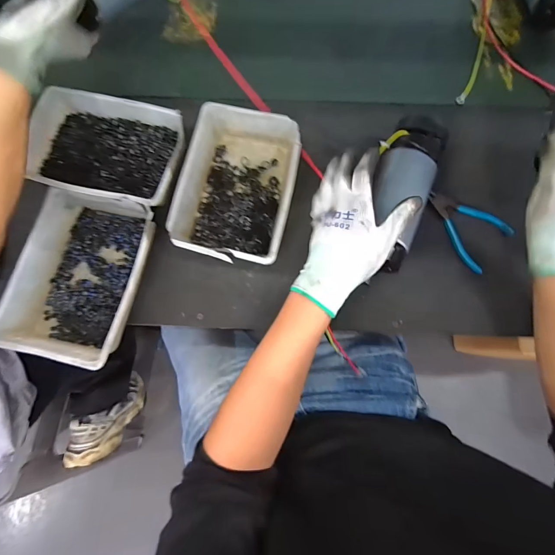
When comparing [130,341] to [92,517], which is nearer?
[130,341]

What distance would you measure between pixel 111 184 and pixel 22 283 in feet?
0.546

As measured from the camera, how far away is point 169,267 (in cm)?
45.1

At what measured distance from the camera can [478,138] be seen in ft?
1.540

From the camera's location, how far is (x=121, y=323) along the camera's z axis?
1.321 ft

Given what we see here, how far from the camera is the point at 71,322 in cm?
44.4

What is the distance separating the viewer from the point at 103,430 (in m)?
0.798

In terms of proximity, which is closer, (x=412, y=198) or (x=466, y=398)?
(x=412, y=198)

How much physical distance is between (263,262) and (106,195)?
8.78 inches

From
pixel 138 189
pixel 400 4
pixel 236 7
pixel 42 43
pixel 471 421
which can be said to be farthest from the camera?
pixel 471 421

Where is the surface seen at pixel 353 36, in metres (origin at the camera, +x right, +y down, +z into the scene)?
(0.145, -0.460, 0.568)

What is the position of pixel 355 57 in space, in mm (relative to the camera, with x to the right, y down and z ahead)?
(148, -422, 574)

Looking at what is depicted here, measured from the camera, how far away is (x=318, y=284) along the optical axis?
344 mm

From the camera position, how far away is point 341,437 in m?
0.430

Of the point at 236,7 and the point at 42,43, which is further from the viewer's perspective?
the point at 236,7

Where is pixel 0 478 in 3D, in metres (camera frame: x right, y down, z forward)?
(-0.524, 0.375, 0.683)

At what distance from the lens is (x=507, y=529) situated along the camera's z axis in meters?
0.284

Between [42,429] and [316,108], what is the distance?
84.4 cm

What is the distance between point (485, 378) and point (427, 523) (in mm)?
928

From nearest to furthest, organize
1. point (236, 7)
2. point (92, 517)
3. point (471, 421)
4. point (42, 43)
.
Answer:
point (42, 43), point (236, 7), point (471, 421), point (92, 517)

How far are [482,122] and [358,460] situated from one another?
508 mm

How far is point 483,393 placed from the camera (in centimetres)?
107.7

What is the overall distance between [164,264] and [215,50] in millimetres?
329
